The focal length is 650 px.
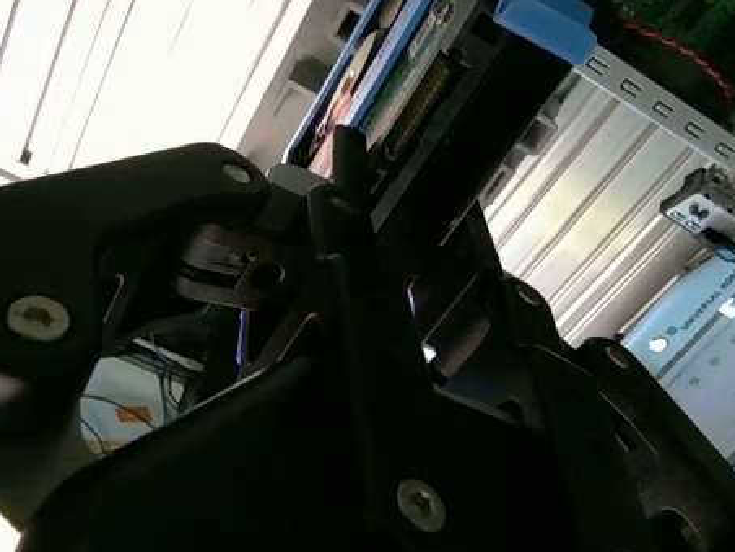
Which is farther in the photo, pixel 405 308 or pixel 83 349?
pixel 405 308

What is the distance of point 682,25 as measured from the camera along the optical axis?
454mm

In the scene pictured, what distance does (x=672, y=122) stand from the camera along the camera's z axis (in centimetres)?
33.6

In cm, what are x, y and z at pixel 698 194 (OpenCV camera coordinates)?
(20.4, -5.0, 39.9)

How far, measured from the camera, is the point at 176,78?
1.642 ft

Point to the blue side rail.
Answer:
(545, 10)

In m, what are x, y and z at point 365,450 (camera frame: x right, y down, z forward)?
(0.000, 0.019, 0.072)

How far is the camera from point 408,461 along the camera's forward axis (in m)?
0.074

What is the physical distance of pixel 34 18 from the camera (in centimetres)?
47.5

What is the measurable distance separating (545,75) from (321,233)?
0.057 meters

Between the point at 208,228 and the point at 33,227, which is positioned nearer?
the point at 33,227

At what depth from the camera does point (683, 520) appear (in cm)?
10.4

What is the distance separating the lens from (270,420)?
78 mm

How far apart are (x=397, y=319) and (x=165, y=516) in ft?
0.142

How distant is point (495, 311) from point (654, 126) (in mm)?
461

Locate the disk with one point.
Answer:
[421,75]

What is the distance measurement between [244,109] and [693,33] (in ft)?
1.119

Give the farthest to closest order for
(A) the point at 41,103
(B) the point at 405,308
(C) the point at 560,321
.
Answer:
1. (C) the point at 560,321
2. (A) the point at 41,103
3. (B) the point at 405,308

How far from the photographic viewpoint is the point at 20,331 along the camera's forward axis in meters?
0.067
